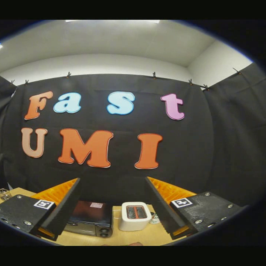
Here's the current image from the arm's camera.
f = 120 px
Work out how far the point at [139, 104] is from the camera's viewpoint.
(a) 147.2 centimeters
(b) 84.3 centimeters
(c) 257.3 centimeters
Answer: (b)
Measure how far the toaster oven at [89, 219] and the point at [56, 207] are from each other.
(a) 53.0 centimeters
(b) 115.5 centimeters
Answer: (a)
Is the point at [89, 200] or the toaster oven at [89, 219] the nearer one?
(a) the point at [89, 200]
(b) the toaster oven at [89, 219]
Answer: (b)
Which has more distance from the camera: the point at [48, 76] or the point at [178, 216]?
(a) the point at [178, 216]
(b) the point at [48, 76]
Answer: (b)
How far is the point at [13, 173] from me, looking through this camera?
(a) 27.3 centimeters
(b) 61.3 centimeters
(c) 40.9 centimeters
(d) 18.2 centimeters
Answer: (b)
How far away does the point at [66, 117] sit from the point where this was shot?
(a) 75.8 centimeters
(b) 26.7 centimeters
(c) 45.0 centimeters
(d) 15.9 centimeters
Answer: (a)
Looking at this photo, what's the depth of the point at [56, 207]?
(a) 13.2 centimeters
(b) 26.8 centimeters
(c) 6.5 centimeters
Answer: (c)
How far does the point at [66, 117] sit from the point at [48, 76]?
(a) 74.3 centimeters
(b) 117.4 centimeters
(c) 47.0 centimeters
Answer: (b)
